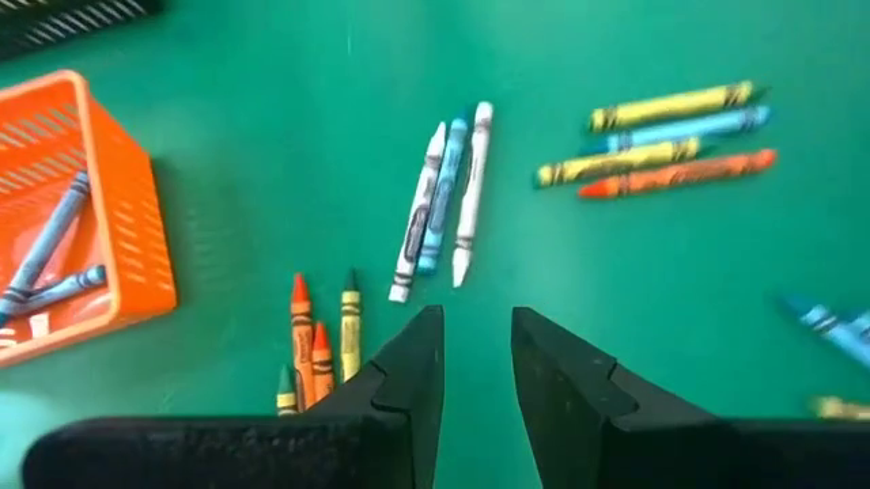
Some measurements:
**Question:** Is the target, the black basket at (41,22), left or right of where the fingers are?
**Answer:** left

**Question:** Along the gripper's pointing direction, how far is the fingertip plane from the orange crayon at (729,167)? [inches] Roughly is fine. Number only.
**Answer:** 4

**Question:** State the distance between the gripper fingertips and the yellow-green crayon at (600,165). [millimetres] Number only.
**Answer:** 138

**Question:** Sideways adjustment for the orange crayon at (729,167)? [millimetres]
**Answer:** right 128

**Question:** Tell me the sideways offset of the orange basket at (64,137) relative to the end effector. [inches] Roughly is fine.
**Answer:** left 8

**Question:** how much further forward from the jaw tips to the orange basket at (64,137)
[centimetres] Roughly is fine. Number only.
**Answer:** 12

